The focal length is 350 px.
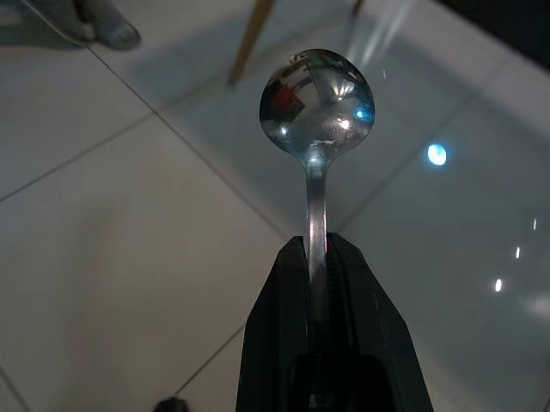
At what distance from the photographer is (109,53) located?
101.1cm

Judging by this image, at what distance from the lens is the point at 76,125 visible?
2.831 feet

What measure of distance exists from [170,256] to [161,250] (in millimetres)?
24

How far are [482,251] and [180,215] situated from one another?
2.420 feet

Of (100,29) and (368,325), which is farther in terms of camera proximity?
(100,29)

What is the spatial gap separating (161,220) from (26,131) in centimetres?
40.1

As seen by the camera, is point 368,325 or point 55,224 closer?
point 368,325

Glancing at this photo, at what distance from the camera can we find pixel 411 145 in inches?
40.54

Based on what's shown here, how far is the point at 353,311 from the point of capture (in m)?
0.072

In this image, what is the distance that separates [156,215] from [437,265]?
66.2 cm

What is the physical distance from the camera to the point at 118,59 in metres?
1.004

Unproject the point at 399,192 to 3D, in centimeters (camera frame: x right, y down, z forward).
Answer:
(32.3, -2.0, 91.9)

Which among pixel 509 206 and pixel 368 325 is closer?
pixel 368 325

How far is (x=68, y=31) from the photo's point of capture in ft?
3.242

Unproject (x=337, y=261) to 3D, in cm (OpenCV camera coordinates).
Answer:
(1.5, 1.5, 8.6)

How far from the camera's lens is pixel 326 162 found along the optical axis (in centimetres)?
12.5

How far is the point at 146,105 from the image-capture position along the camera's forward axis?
93.2 centimetres
